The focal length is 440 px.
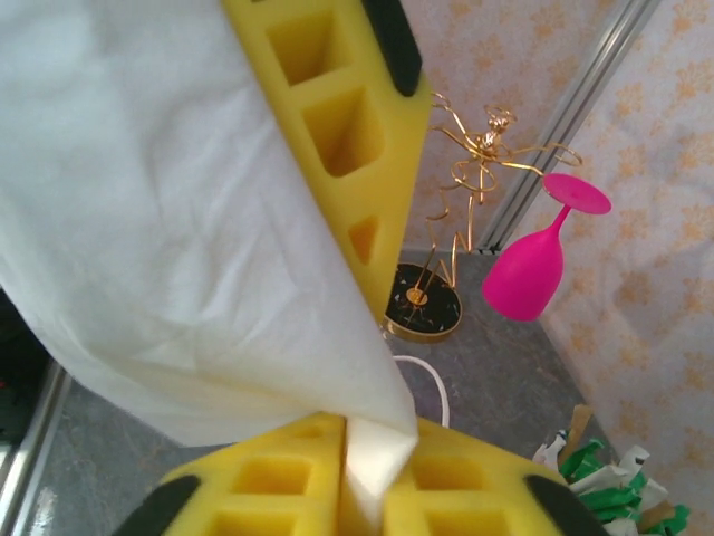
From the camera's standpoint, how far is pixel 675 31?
0.588m

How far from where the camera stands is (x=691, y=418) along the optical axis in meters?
0.543

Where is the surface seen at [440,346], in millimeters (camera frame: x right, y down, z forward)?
(121, 126, 670)

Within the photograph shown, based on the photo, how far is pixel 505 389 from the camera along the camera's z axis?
64.3cm

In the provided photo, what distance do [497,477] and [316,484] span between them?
0.026 metres

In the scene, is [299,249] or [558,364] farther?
[558,364]

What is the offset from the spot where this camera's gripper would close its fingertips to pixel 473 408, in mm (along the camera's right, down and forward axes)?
(156, 165, 513)

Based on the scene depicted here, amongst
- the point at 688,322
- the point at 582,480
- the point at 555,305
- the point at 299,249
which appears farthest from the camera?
the point at 555,305

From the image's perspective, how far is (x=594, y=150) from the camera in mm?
713

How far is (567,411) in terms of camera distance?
0.643 m

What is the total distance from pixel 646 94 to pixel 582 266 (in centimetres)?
27.2

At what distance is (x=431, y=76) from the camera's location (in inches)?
26.24

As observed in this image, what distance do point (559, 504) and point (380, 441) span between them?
0.026 m

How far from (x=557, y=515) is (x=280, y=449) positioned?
0.138ft

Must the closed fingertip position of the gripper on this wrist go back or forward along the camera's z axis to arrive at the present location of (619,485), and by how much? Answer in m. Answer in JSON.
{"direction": "forward", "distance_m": 0.233}

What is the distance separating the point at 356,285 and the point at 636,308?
69.4 centimetres

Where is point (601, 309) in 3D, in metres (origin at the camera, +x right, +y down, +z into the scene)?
(0.378, 0.072, 0.682)

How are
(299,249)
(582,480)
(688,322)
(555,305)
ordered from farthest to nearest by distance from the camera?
(555,305) > (688,322) > (582,480) > (299,249)

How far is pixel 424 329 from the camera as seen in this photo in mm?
661

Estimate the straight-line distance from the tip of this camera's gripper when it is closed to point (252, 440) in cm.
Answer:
2.7

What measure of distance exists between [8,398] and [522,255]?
590 mm

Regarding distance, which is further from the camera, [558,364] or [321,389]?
[558,364]

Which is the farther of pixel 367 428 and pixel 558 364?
pixel 558 364

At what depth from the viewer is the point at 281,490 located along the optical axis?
72 mm

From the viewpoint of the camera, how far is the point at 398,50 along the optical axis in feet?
0.210

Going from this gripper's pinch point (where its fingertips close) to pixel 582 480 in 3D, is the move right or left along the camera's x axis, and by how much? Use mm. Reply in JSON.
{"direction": "right", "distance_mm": 179}

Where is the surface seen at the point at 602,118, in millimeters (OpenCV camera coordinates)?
(388, -234, 696)
